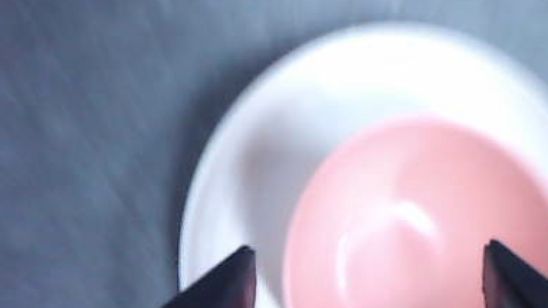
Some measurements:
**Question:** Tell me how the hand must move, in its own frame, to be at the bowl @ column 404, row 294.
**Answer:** 1.4 cm right, 11.5 cm down and 14.6 cm forward

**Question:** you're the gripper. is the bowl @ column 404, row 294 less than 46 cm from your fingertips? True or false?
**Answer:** true

